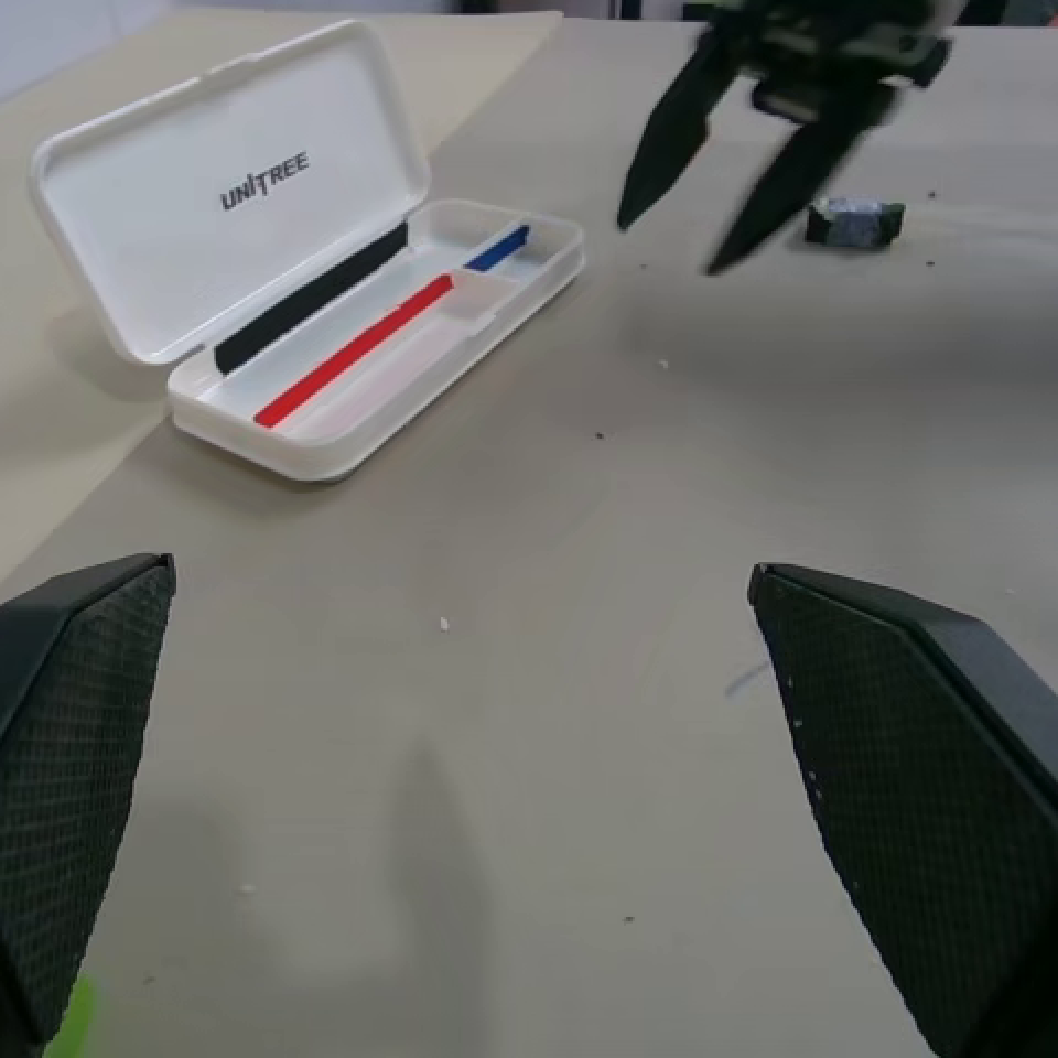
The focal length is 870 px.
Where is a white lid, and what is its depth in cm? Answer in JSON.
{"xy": [300, 120], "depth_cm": 34.4}
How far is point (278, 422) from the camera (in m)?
0.318
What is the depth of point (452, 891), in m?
0.196
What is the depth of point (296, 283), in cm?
35.4
